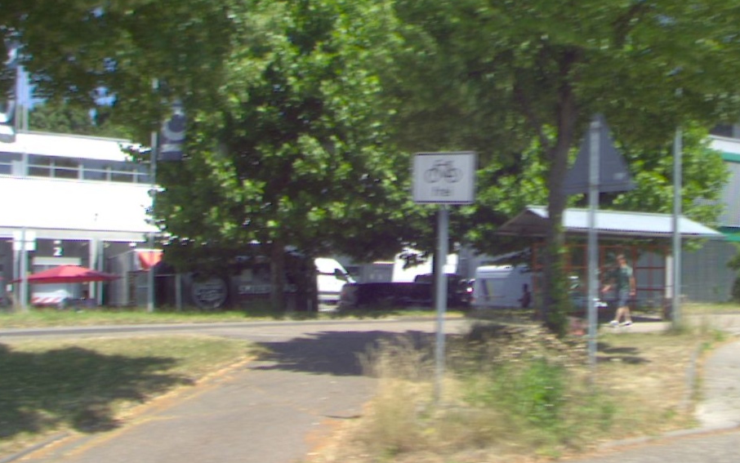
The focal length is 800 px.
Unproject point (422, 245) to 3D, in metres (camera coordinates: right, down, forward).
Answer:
(1.43, 0.36, 21.56)

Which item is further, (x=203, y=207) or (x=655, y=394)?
(x=203, y=207)

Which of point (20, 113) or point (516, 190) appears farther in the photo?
point (516, 190)

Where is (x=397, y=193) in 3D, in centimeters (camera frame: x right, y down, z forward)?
(67, -88, 1930)

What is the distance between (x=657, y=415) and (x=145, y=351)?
8.26 m

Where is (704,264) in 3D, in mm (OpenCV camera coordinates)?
(14195, 1328, 33500)

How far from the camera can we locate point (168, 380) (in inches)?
385

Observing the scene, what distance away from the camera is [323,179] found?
18652 millimetres

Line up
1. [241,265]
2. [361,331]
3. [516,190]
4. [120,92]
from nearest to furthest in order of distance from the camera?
[120,92] < [361,331] < [516,190] < [241,265]

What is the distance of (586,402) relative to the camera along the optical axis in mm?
6905

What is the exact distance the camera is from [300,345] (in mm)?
13949

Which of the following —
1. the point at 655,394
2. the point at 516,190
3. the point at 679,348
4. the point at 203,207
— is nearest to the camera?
the point at 655,394

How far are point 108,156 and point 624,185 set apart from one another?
135 feet

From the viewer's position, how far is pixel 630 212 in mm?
22336

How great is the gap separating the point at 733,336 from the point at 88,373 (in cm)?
1333

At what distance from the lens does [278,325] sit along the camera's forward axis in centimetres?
1748

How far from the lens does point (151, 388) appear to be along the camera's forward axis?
9364 mm

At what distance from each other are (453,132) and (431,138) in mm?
1746

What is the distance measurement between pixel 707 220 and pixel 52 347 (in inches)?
786

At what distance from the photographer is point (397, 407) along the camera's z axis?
20.4 feet

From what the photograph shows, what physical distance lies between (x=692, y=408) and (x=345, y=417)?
3.44 metres

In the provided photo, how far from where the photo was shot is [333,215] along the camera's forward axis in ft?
60.1

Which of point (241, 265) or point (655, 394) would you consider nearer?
point (655, 394)
